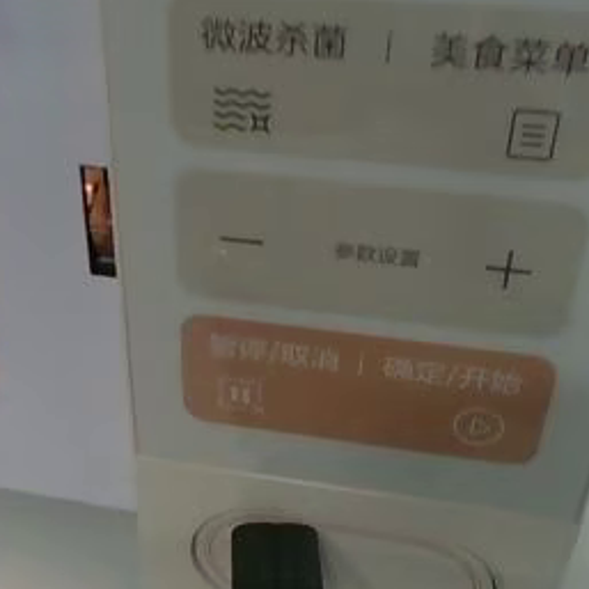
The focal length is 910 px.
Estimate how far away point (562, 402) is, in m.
0.140
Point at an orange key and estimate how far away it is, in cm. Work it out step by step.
Location: (367, 390)
Endpoints: (182, 367), (545, 412)
Apparent size = sqrt((545 - 182)**2 + (412 - 367)**2) = 366 px
Real size ~ 5.9 cm
Distance from the camera = focal length * real size / apparent size = 910 * 5.9 / 366 = 14.7 cm
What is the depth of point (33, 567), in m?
0.225
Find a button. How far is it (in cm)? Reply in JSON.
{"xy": [434, 578], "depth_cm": 16.6}
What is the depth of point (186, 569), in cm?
18.3
